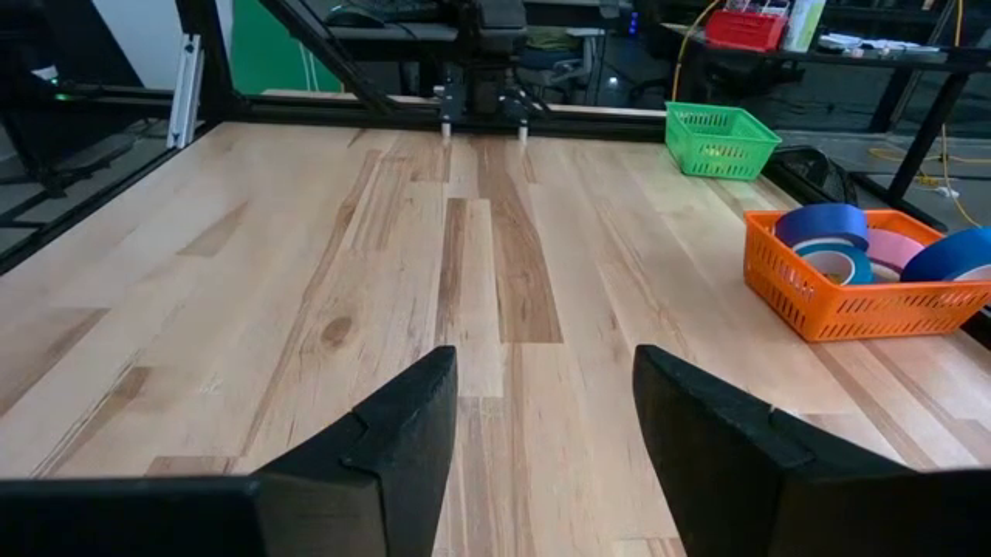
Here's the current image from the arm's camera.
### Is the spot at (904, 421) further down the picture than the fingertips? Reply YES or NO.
YES.

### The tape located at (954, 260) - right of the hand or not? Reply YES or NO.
YES

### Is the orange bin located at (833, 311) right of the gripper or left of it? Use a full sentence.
The orange bin located at (833, 311) lies to the gripper's right.

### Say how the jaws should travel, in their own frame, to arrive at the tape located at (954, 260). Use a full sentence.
You'd move 28.8 cm to the right, 4.9 cm down and 21.9 cm forward.

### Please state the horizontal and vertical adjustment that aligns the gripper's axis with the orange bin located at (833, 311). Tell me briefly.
Go 21.1 cm to the right and 8.3 cm down.

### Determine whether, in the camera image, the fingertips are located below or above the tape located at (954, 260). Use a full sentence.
The fingertips appear below the tape located at (954, 260) in the camera image.

